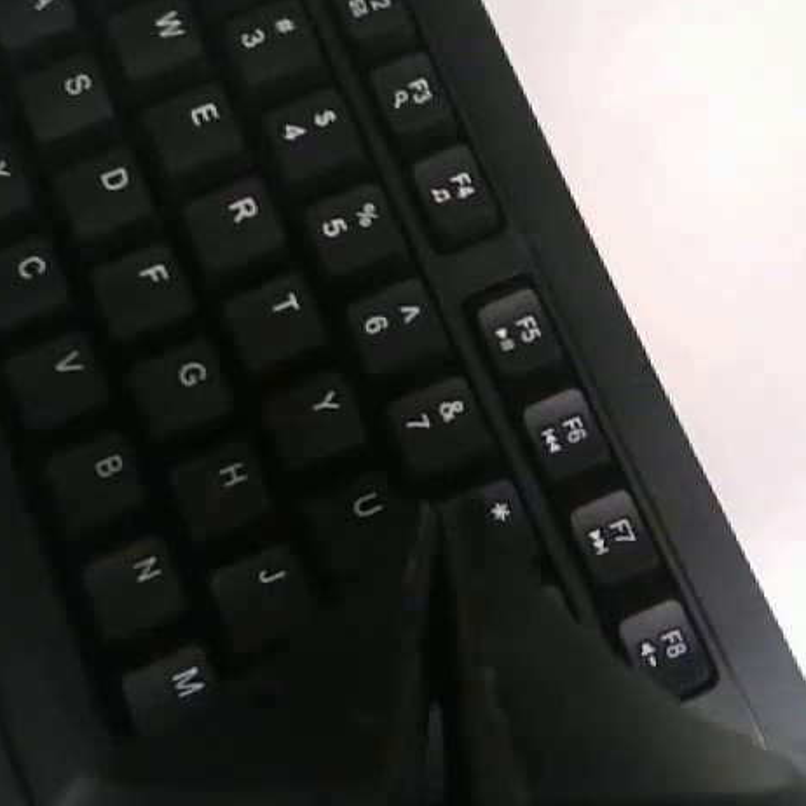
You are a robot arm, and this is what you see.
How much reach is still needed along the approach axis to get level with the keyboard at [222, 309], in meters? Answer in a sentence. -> In the gripper's forward direction, the gap from the tips to the keyboard at [222, 309] measures 0.043 m.
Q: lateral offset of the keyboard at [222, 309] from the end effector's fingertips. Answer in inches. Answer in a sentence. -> The lateral move that lines the hand up with the keyboard at [222, 309] is 1.4 in left.
